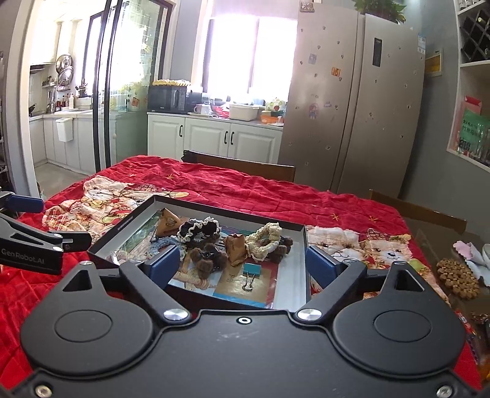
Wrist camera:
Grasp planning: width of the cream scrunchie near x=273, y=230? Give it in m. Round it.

0.06 metres

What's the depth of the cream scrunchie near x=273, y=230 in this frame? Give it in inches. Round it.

14 inches

